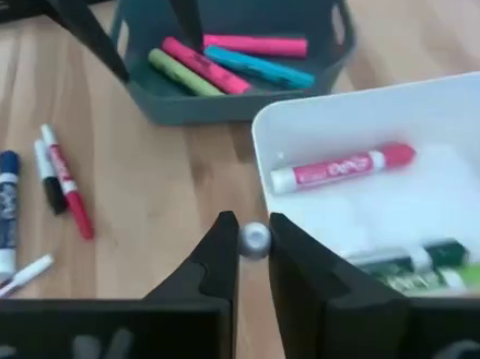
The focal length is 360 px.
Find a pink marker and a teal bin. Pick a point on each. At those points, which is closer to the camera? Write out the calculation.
Pink marker: pixel (296, 178), depth ≈ 28.4 cm
Teal bin: pixel (259, 0), depth ≈ 36.0 cm
Depths: 28.4 < 36.0
Closer to the camera: pink marker
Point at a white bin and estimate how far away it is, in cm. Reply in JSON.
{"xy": [476, 194], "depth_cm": 28.1}
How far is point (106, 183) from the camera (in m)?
0.317
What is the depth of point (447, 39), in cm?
37.6
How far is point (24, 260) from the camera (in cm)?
28.6
